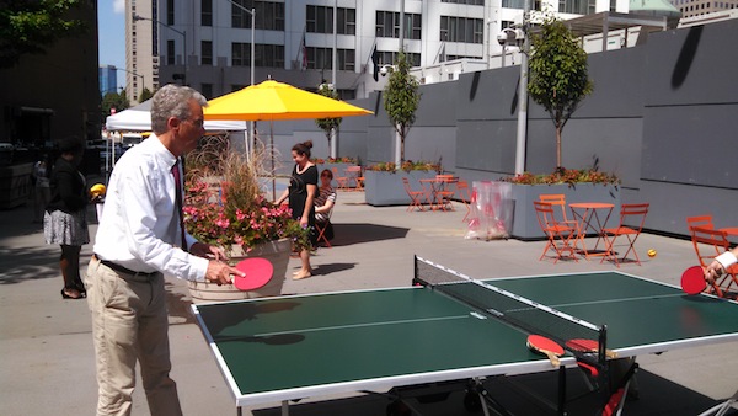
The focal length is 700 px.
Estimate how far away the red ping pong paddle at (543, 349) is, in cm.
338.9
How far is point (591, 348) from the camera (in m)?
3.414
